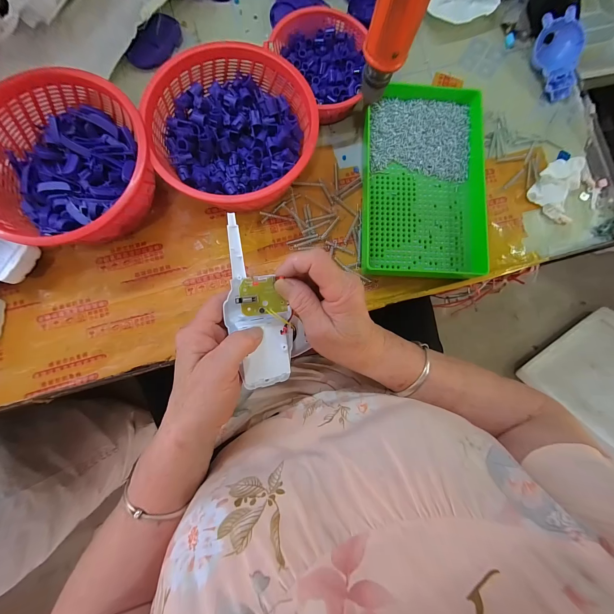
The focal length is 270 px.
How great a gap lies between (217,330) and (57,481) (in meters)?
0.60

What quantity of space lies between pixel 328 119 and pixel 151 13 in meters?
0.27

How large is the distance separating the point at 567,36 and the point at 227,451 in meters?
0.68

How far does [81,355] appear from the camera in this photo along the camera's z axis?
1.042 feet

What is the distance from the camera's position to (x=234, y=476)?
22.2cm

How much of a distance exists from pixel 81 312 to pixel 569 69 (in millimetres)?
716

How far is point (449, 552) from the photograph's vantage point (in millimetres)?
146

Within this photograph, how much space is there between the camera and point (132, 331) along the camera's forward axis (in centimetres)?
32.4

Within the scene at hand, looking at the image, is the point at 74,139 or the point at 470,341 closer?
the point at 74,139

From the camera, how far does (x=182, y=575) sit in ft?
0.55

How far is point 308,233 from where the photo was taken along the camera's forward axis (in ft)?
1.14

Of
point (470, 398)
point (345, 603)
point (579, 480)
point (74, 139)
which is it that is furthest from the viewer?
point (74, 139)

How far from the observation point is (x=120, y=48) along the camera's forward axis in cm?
34.7

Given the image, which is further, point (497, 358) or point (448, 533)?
point (497, 358)

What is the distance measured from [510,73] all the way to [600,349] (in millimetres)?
1132

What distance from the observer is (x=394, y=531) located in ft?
0.51

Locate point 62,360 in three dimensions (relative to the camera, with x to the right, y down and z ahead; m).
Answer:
(-0.286, 0.063, 0.316)

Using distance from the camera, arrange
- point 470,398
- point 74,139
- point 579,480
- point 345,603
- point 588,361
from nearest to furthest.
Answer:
1. point 345,603
2. point 579,480
3. point 470,398
4. point 74,139
5. point 588,361

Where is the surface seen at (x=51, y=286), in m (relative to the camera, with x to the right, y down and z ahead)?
(-0.311, -0.025, 0.328)

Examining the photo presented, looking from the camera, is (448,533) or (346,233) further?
(346,233)

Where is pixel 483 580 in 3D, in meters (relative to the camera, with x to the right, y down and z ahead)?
(0.090, 0.139, 0.137)

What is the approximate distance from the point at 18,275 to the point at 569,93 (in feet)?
2.44

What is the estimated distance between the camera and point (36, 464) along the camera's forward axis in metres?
0.53
